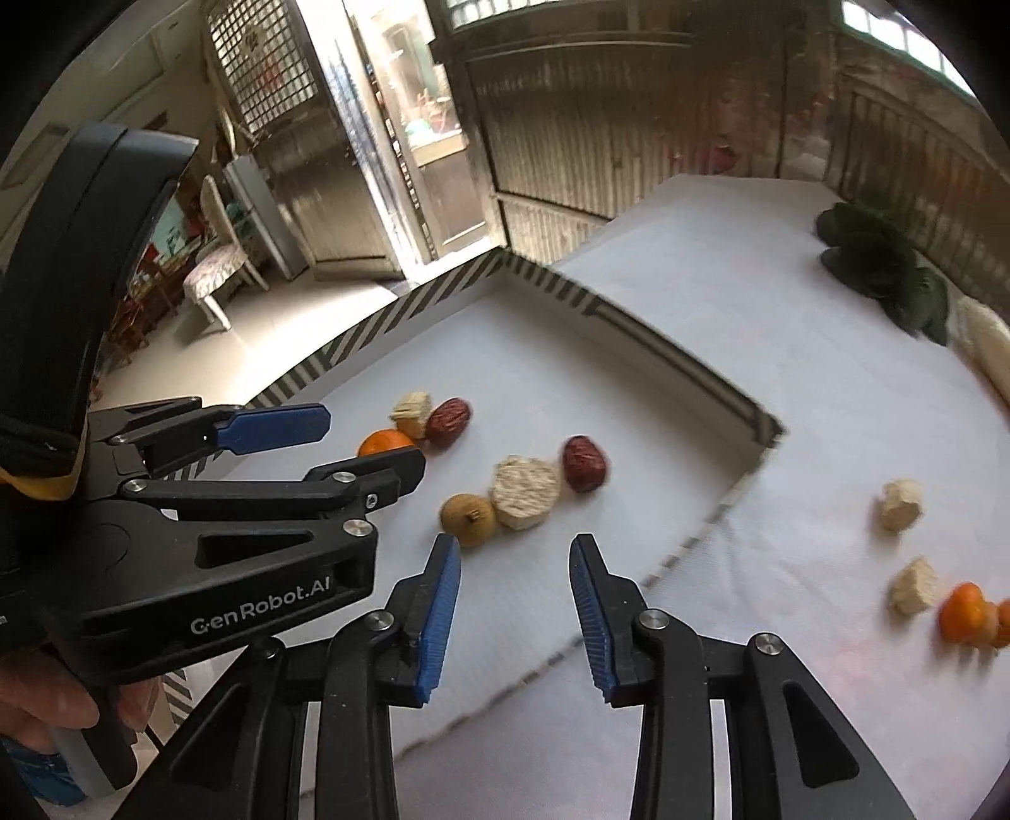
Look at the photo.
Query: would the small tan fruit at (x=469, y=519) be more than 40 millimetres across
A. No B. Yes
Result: A. No
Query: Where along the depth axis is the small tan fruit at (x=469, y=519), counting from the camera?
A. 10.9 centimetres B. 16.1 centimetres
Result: B. 16.1 centimetres
